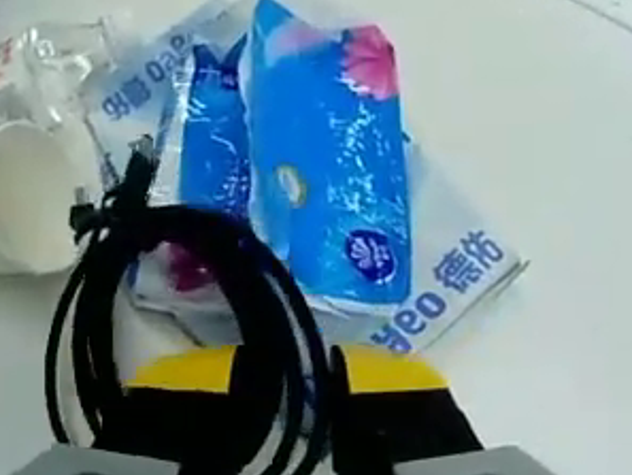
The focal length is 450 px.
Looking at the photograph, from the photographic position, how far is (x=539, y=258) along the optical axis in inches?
6.84

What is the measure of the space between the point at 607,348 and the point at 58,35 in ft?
1.024

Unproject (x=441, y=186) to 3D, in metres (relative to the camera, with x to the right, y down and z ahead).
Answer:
(0.051, -0.019, 0.178)

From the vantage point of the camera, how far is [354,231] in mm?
162

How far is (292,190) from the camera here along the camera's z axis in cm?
16.4

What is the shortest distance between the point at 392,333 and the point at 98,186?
159mm

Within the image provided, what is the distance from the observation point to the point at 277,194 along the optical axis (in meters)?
0.161

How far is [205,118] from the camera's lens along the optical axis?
19.6cm

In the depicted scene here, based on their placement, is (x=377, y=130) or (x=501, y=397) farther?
(x=377, y=130)

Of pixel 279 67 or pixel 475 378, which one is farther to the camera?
pixel 279 67

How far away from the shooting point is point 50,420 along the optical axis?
151mm

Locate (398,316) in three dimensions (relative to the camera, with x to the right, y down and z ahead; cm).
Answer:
(2.8, 2.7, 15.1)

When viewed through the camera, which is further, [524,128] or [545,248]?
[524,128]

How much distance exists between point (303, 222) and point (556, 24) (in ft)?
0.726

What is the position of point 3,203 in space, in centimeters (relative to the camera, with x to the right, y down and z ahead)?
(-12.1, -0.8, 14.5)

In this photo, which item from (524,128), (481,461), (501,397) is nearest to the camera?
(481,461)

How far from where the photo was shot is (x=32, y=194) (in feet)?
0.542

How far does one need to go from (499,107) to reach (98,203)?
0.683 feet

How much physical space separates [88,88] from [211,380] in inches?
8.02

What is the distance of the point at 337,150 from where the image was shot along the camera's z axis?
0.175m

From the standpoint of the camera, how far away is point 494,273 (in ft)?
0.501

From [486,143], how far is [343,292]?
0.108 metres

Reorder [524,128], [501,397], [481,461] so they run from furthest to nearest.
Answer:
[524,128]
[501,397]
[481,461]
